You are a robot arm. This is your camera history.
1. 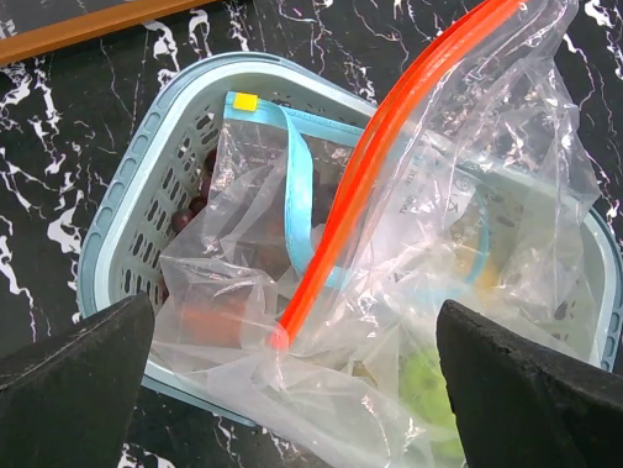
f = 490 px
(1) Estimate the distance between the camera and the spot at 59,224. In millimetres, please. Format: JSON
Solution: {"result_mm": 414}
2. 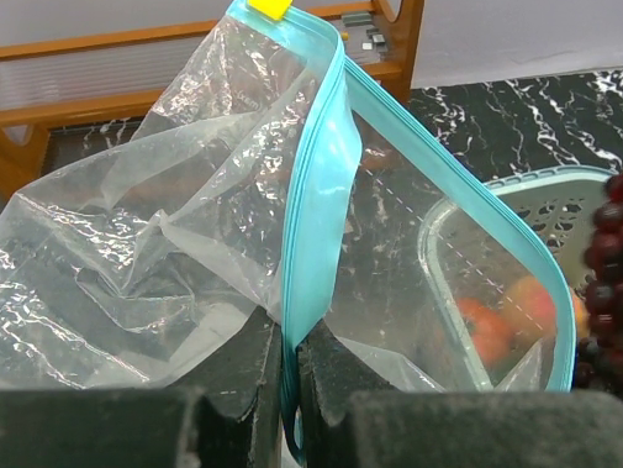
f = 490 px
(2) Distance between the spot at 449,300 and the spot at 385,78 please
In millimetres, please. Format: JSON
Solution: {"result_mm": 364}
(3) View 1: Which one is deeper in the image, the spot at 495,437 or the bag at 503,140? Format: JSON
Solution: {"result": "bag at 503,140"}
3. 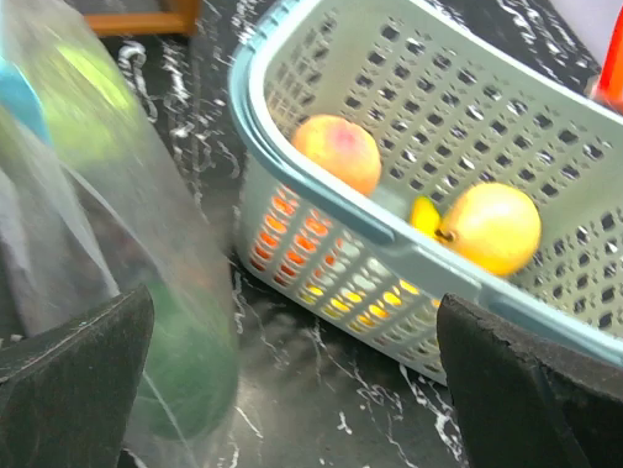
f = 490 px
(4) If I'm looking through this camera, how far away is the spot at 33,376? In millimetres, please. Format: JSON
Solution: {"result_mm": 82}
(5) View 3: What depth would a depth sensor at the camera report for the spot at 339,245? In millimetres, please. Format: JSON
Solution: {"result_mm": 277}
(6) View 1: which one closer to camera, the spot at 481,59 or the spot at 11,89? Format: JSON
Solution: {"result": "spot at 481,59"}
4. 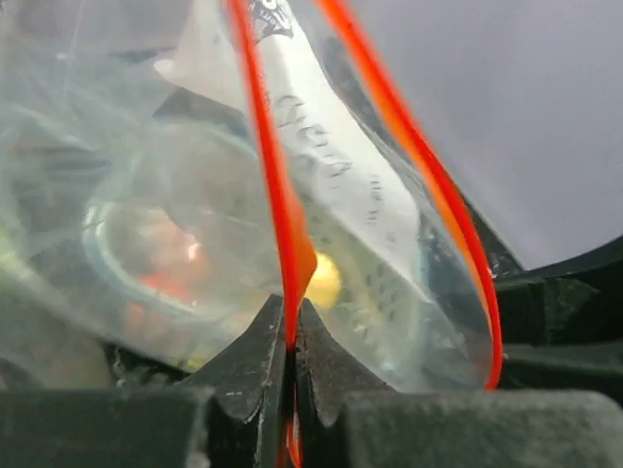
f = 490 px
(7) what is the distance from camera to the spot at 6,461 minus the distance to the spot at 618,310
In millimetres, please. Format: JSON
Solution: {"result_mm": -212}
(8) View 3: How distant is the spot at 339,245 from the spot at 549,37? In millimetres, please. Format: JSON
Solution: {"result_mm": 637}
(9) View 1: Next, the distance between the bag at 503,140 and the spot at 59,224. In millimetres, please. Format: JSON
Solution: {"result_mm": 359}
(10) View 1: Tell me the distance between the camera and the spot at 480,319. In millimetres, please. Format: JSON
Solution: {"result_mm": 117}
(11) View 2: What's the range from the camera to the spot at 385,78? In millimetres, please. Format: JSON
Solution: {"result_mm": 513}
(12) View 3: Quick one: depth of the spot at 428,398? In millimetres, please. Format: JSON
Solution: {"result_mm": 383}
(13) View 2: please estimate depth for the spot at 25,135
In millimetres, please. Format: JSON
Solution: {"result_mm": 626}
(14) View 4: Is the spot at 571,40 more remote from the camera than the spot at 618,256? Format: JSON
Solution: {"result": true}
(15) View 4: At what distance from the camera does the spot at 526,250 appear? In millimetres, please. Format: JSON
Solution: {"result_mm": 844}
